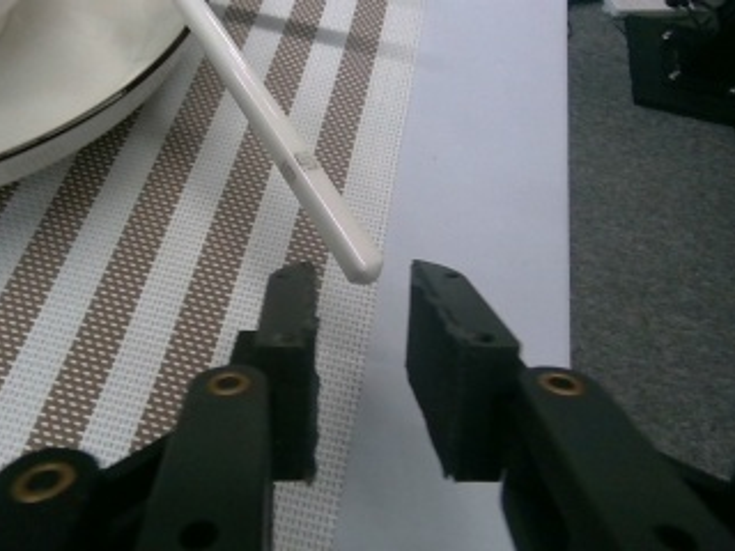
more remote of the saucer at (5, 127) and the white chopstick at (281, 143)	The saucer
closest to lens, the surface at (685, 70) or the surface at (205, 228)	The surface at (205, 228)
sensor-to-striped mat at (63, 311) distance	11.9 centimeters
